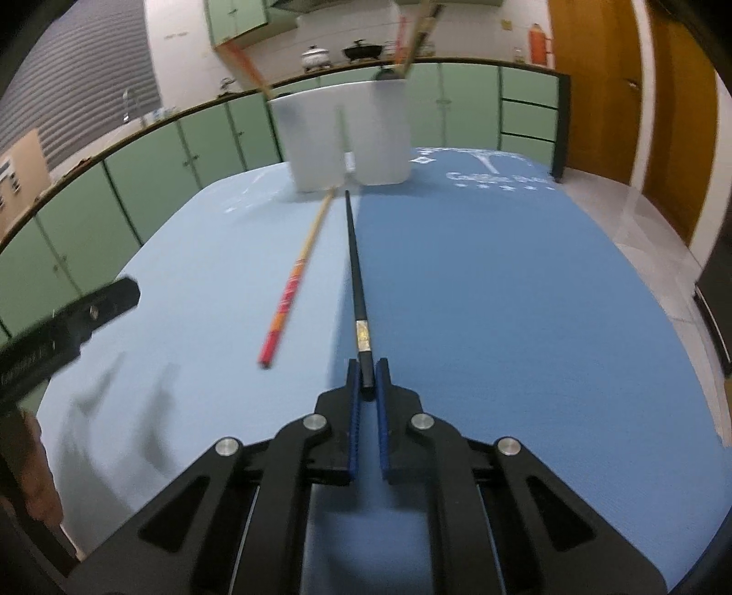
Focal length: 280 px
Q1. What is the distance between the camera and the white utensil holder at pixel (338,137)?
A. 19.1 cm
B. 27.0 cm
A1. B

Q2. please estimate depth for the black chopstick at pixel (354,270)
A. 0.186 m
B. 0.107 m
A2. A

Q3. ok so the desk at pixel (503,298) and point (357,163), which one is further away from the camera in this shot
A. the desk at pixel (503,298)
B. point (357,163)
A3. B

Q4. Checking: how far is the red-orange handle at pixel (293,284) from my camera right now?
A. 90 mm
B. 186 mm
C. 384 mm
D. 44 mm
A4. B

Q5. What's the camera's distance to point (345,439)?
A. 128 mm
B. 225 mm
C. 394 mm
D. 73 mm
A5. D

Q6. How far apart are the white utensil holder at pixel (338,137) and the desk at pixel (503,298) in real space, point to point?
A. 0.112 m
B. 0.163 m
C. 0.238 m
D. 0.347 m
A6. C

